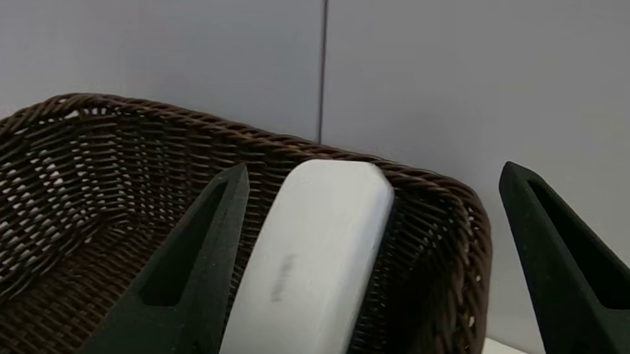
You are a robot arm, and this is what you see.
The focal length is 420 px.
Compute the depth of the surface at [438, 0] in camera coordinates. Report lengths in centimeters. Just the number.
20.6
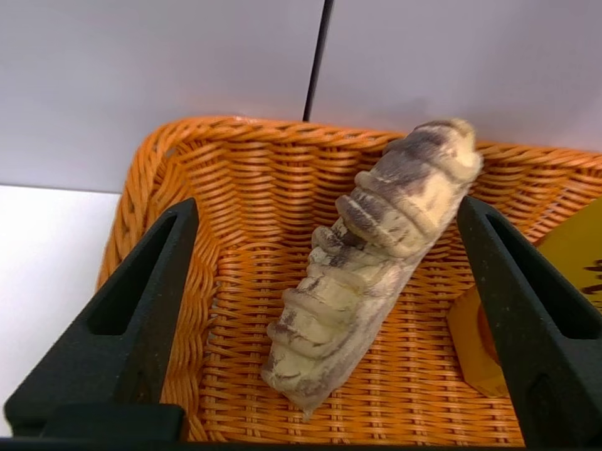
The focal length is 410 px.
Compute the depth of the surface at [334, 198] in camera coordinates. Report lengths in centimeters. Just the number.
26.4
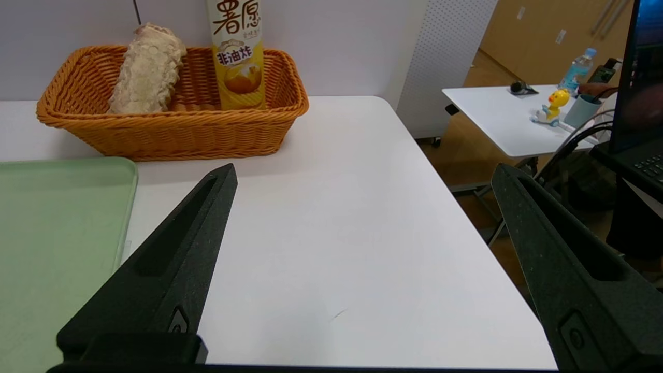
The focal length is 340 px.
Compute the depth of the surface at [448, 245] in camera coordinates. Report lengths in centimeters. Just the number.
40.2
